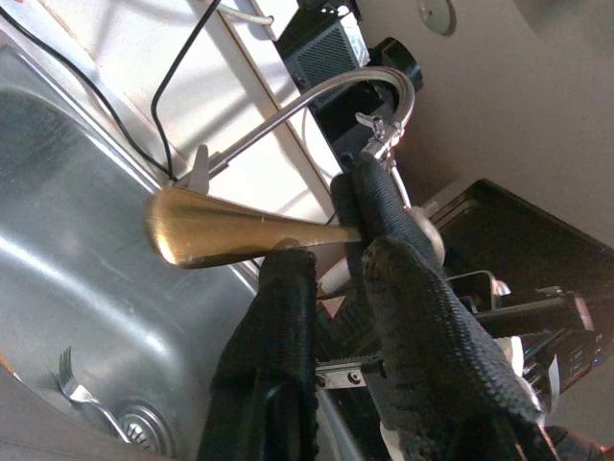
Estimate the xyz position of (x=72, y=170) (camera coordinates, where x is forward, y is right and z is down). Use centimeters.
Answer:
(42.8, -27.1, -6.9)

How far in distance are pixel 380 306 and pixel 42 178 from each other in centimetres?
45.8

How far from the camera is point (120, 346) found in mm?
517

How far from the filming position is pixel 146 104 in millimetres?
518

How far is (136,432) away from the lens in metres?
0.464

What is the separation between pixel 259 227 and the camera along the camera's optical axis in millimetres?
109

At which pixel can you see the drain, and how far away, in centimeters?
[144, 422], 48.2 centimeters

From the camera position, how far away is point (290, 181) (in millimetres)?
701

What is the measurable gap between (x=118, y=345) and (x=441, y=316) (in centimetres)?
55.0

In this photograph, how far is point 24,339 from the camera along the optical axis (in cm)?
39.3

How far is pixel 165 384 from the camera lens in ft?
1.809

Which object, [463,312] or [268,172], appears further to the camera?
[268,172]

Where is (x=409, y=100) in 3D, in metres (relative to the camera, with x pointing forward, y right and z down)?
(0.407, 0.105, -0.140)

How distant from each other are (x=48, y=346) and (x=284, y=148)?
0.433 meters

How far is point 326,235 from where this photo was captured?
0.132 meters

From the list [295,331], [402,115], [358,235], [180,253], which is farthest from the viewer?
[402,115]

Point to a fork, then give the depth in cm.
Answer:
[82,388], 42.4 cm

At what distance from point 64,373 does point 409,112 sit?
46.5 cm

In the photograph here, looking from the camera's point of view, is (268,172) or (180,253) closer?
(180,253)
